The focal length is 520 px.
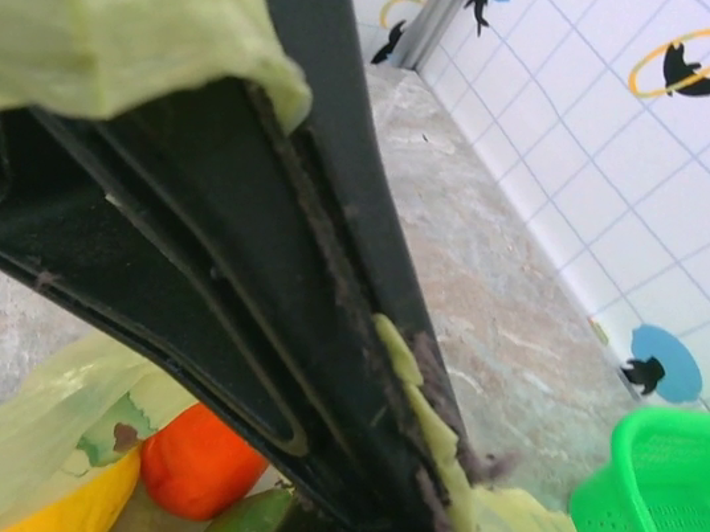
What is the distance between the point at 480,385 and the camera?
472 millimetres

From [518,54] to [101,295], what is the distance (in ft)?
2.41

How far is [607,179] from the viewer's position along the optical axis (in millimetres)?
606

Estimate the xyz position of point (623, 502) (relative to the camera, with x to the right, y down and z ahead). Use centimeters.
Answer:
(17.8, 15.7, 34.8)

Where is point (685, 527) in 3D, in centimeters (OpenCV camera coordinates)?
(29.6, 23.4, 46.9)

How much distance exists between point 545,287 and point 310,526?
1.930ft

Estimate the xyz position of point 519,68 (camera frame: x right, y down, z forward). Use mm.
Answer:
(221, -265, 691)

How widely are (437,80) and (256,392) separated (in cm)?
83.0

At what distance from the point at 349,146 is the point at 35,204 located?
0.05 metres

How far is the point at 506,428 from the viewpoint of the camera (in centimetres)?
45.7

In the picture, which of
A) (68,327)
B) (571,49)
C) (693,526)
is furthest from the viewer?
(571,49)

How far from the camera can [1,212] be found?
6.6 cm

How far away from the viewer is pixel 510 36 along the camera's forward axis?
69.9 cm

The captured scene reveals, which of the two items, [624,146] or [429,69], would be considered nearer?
[624,146]

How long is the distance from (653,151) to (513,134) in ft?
0.63

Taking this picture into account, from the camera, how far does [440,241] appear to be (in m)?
0.57

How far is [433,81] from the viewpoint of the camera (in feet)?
2.71

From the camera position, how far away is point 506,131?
0.72 meters

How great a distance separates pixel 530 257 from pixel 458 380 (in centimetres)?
23.4

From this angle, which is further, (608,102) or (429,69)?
(429,69)

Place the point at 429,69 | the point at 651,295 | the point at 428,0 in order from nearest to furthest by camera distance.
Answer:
the point at 651,295 < the point at 428,0 < the point at 429,69

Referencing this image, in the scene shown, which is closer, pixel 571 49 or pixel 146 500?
pixel 146 500

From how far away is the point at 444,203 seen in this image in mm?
622
